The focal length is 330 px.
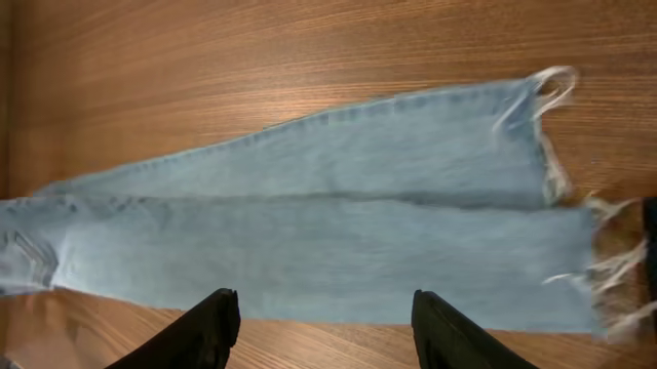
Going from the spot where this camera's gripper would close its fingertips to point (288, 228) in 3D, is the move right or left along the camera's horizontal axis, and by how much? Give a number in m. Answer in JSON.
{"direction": "left", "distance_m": 0.036}

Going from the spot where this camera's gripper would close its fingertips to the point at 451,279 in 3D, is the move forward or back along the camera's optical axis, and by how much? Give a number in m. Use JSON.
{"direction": "forward", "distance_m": 0.162}

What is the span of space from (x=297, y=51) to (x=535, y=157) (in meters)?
0.23

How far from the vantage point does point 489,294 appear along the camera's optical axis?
24.4cm

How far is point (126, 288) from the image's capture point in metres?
0.48

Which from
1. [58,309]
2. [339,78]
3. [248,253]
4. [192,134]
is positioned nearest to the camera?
[339,78]

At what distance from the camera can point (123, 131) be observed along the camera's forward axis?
0.48m

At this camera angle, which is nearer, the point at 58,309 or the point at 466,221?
the point at 466,221

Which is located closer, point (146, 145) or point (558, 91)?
point (558, 91)

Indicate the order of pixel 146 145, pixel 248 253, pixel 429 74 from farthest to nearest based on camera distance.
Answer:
pixel 146 145, pixel 248 253, pixel 429 74

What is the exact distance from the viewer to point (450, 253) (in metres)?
0.26

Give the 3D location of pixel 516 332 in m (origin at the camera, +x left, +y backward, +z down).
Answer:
(-0.136, -0.235, 0.106)

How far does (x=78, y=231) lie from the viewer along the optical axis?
1.744ft

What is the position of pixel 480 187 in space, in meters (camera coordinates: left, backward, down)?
(-0.115, -0.246, 0.003)

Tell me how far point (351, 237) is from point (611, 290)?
0.18 m

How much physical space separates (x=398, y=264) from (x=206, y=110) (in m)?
0.28

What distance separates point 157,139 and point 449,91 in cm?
36.6

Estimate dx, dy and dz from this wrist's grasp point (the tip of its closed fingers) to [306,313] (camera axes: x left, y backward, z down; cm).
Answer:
(1.8, -23.0, 9.2)

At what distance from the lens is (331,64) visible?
30.7cm

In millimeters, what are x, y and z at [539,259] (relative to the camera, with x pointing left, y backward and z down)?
(-147, -227, 53)

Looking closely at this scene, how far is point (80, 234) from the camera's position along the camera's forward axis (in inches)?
20.83

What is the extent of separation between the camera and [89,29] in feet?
1.71

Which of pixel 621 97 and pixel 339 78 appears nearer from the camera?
pixel 621 97

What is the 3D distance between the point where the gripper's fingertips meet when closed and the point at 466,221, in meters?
0.19

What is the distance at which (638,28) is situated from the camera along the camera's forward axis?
0.20m

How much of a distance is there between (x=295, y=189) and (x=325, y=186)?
0.116 feet

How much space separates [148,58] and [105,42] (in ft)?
0.39
